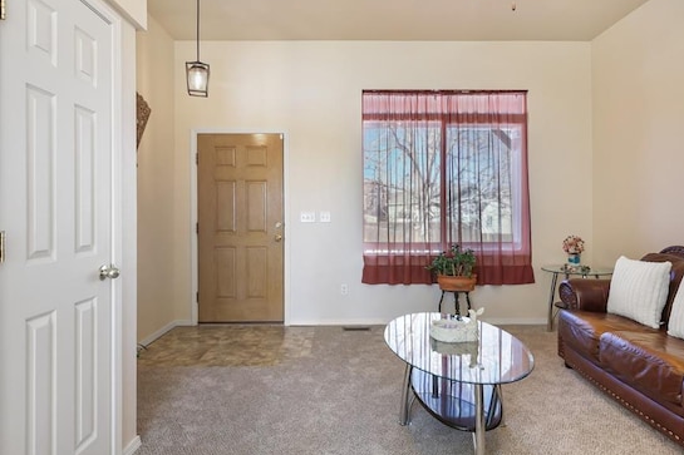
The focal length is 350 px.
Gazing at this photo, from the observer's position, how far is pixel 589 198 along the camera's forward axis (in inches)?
150

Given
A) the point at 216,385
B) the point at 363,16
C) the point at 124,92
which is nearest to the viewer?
the point at 124,92

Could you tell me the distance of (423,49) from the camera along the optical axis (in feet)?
12.2

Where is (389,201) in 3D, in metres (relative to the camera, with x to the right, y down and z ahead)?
(0.51, -0.29, 3.68)

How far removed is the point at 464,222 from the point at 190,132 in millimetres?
3129

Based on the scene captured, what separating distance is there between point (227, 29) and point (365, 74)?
148 centimetres

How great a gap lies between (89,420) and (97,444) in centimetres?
13

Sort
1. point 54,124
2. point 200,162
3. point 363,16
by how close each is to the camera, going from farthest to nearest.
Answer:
point 200,162
point 363,16
point 54,124

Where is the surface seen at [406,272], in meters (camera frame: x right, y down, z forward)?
(0.68, 0.47, 3.71)

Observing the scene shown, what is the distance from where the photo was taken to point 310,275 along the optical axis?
3819mm

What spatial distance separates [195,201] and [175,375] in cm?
185

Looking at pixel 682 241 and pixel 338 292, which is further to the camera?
pixel 338 292

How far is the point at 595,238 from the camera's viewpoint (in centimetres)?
376

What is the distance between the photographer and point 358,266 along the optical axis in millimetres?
3819

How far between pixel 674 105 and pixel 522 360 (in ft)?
8.74

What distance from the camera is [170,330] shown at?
3.66m

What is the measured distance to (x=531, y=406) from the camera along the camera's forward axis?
216cm

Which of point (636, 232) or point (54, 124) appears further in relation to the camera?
point (636, 232)

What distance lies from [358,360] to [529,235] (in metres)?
2.24

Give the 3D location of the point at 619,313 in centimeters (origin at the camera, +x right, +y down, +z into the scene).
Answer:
(197, 61, 249)

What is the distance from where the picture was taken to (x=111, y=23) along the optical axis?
1.57 metres

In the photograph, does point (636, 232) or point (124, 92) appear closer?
point (124, 92)

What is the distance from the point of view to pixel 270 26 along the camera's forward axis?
3381 millimetres
